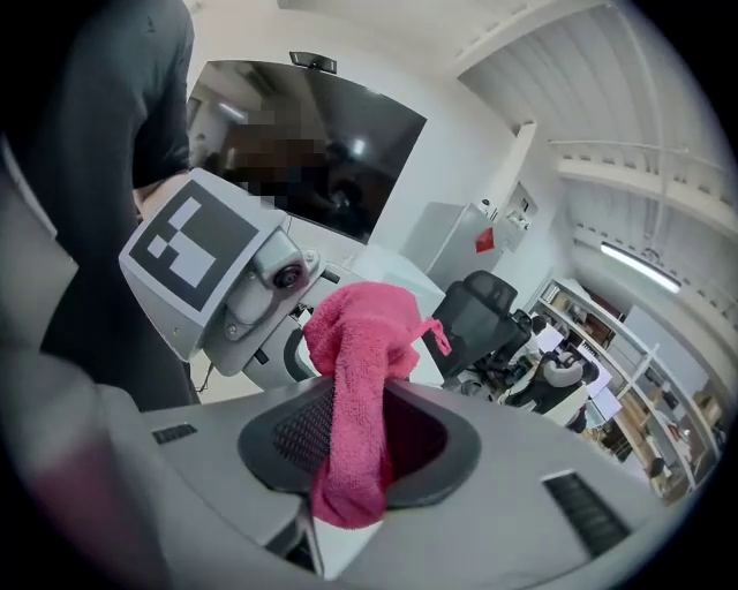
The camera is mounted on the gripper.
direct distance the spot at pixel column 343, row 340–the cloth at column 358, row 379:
2.6 cm
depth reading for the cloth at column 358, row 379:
8.6 cm
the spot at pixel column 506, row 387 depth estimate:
181.8 cm
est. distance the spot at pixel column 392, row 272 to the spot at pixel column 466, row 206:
76.3 cm
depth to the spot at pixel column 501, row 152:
115.9 cm
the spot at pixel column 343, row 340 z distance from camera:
10.3 cm
